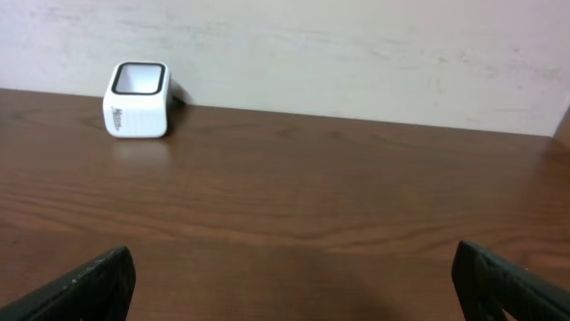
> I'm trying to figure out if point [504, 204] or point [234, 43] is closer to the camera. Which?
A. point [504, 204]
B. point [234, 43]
A
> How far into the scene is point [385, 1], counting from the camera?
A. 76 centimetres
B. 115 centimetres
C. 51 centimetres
C
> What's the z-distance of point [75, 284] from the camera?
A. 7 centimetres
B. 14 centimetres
A
